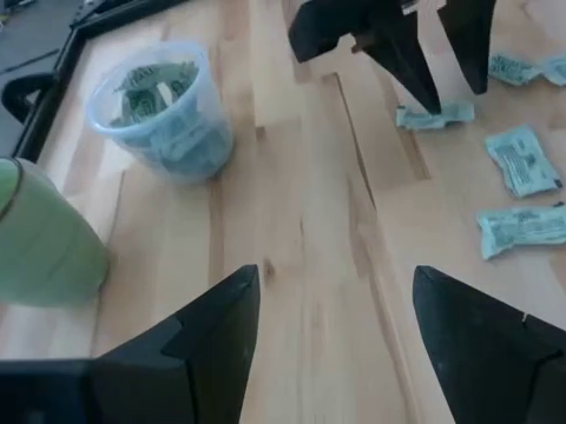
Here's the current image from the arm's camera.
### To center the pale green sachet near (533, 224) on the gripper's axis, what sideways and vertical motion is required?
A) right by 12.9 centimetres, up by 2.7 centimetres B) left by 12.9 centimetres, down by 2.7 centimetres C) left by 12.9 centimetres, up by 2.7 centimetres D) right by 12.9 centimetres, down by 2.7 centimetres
D

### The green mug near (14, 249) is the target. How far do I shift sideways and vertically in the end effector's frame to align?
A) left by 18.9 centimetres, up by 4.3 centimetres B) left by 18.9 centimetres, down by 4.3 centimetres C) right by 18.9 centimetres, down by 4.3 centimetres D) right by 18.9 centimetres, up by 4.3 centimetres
B

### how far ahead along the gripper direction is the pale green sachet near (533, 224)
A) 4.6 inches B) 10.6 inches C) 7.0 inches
A

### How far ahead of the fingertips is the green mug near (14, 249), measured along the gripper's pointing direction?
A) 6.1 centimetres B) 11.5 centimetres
B

